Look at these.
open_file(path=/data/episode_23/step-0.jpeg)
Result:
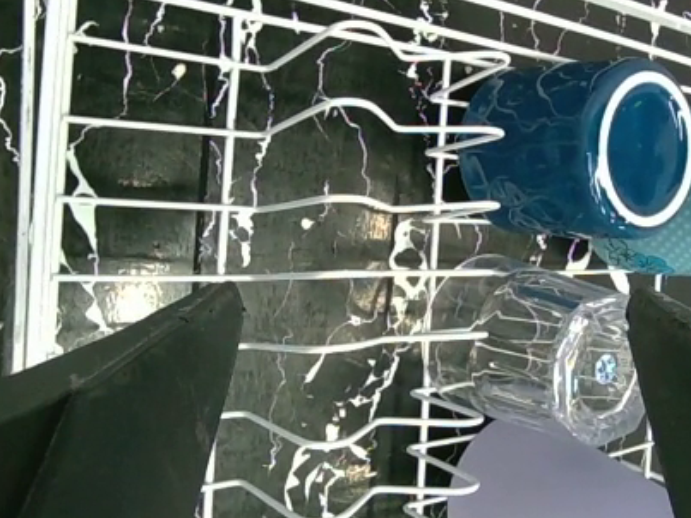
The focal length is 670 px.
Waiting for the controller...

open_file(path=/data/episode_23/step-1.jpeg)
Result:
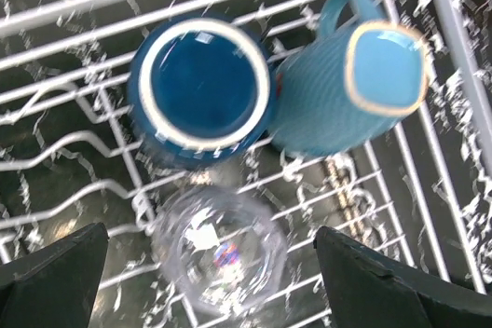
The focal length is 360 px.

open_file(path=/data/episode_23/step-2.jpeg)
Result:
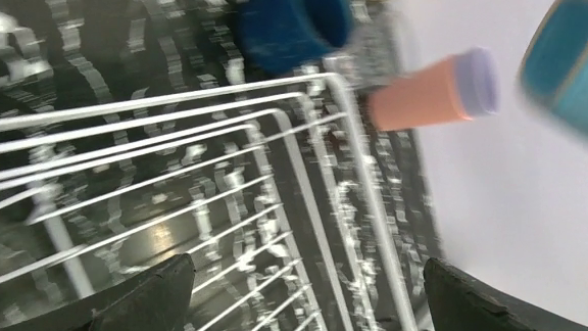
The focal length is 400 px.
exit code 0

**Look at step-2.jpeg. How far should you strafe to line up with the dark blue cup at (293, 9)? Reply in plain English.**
Looks like 0.7 in to the left.

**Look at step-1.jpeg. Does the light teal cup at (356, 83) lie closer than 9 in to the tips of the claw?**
Yes

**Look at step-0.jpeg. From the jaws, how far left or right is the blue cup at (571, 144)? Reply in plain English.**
Roughly 2.2 in to the right for the blue cup at (571, 144).

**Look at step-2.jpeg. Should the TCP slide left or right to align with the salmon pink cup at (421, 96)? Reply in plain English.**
I'd say right.

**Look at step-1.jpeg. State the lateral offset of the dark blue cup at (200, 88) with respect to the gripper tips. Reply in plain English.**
Estimate: 0.3 in to the left.

